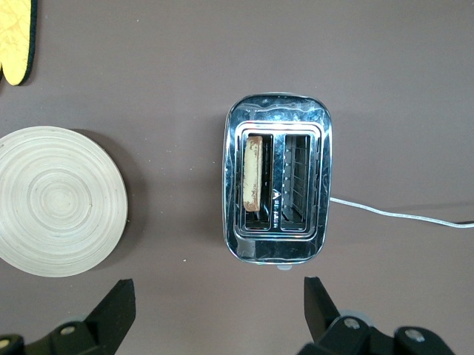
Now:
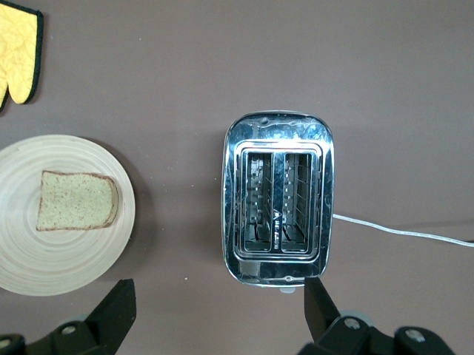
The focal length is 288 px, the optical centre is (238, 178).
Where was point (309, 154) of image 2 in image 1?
[307, 136]
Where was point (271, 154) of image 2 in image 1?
[271, 135]
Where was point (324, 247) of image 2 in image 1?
[321, 226]
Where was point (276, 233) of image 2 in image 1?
[275, 212]
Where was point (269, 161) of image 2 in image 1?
[268, 143]
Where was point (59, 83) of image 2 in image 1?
[55, 64]
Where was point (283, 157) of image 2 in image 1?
[283, 139]
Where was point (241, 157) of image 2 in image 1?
[242, 138]
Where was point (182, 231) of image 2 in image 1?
[181, 213]
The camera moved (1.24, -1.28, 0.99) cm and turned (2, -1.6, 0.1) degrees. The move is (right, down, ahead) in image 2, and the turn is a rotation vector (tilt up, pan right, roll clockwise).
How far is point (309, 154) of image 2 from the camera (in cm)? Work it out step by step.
In image 1: (307, 136)
Lens distortion: small
Corrected for the turn = (307, 136) rotated by (-2, 1.6, -0.1) degrees = (315, 146)
Disparity in y = 146 − 154 = -8 px, too small to triangulate
Depth ≈ 40.1 cm
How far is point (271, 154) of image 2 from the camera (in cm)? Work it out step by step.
In image 1: (271, 135)
Lens distortion: small
Corrected for the turn = (271, 135) rotated by (-2, 1.6, -0.1) degrees = (279, 145)
Disparity in y = 145 − 154 = -9 px, too small to triangulate
Depth ≈ 39.4 cm
